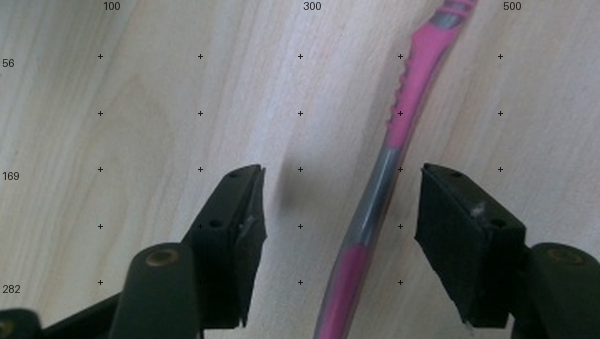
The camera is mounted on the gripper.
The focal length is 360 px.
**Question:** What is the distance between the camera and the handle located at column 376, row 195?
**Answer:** The range from the camera to the handle located at column 376, row 195 is 11.4 cm.

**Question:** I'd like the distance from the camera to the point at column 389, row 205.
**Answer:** The range from the camera to the point at column 389, row 205 is 12.0 cm.

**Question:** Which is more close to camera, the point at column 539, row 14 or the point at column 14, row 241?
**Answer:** Of the point at column 539, row 14 and the point at column 14, row 241, the shallower in depth is the point at column 539, row 14.

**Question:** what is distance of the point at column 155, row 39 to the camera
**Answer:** The z-distance from the camera to the point at column 155, row 39 is 12.9 cm.

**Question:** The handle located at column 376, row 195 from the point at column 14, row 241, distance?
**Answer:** The handle located at column 376, row 195 and the point at column 14, row 241 are 14.2 cm apart.

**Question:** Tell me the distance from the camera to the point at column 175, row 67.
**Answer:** The distance from the camera to the point at column 175, row 67 is 12.9 cm.

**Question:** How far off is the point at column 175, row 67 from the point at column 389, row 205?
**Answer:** Measured in 3D, the distance from the point at column 389, row 205 to the point at column 175, row 67 is 8.9 cm.

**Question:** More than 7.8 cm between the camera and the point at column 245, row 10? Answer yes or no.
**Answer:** yes

